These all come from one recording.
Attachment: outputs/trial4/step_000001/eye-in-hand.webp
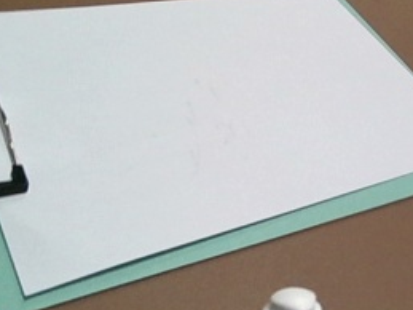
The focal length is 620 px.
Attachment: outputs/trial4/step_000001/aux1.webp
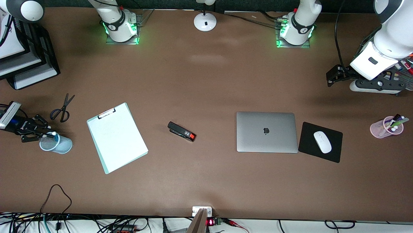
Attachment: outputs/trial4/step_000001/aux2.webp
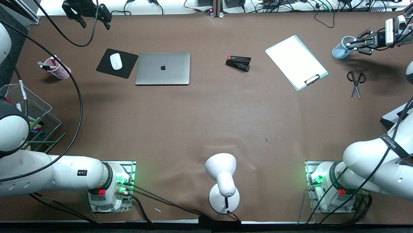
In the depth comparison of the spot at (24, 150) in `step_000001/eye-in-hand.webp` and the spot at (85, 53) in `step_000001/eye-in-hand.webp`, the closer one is the spot at (24, 150) in `step_000001/eye-in-hand.webp`.
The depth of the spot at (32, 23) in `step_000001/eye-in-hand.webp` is 427 mm.
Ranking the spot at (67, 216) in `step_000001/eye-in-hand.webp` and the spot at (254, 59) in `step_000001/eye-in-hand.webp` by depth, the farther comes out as the spot at (254, 59) in `step_000001/eye-in-hand.webp`.
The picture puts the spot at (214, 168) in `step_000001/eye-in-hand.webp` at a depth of 352 mm.
